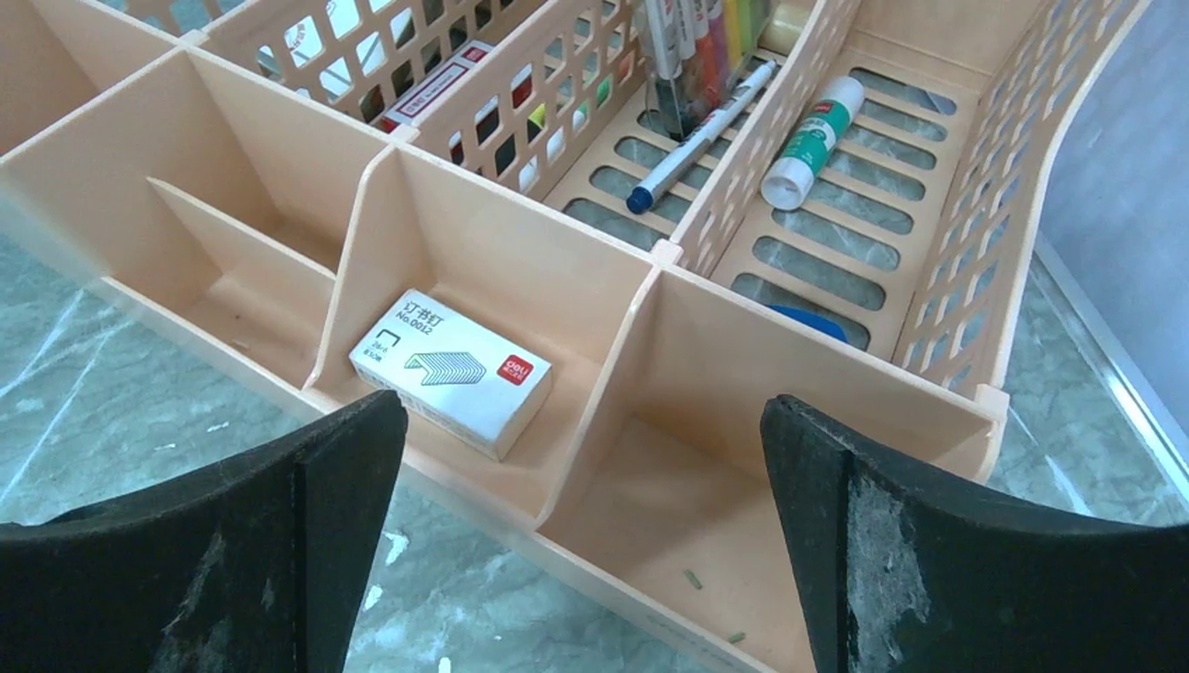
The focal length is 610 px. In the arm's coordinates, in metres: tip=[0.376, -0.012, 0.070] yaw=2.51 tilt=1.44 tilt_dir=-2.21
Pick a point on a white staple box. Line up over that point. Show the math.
White staple box: at (447, 372)
Spot straight below the gripper: (581, 420)
Error right in the image ≈ -0.040 m
Error up in the image ≈ 0.022 m
Image right, in the arm's axes = (cos(yaw), sin(yaw)) = (cos(2.51), sin(2.51)) = (-0.807, 0.590)
Image up, in the arm's axes = (-sin(yaw), cos(yaw)) = (-0.590, -0.807)
Move = error right × image right + error up × image up = -0.040 × (-0.807, 0.590) + 0.022 × (-0.590, -0.807) = (0.019, -0.041) m
New position = tip + move = (0.376, -0.012) + (0.019, -0.041) = (0.395, -0.053) m
Distance to move = √(0.019² + (-0.041)²) = 0.045 m
Lined up already (within 0.02 m)? 0.045 ≥ 0.02, so no
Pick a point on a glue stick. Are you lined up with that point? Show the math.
Glue stick: at (813, 140)
Spot straight below the gripper: (581, 420)
Error right in the image ≈ 0.100 m
Error up in the image ≈ 0.150 m
Image right, in the arm's axes = (cos(yaw), sin(yaw)) = (cos(2.51), sin(2.51)) = (-0.807, 0.590)
Image up, in the arm's axes = (-sin(yaw), cos(yaw)) = (-0.590, -0.807)
Move = error right × image right + error up × image up = 0.100 × (-0.807, 0.590) + 0.150 × (-0.590, -0.807) = (-0.169, -0.062) m
New position = tip + move = (0.376, -0.012) + (-0.169, -0.062) = (0.207, -0.074) m
Distance to move = √((-0.169)² + (-0.062)²) = 0.180 m
Lined up (within 0.02 m)? 0.180 ≥ 0.02, so no
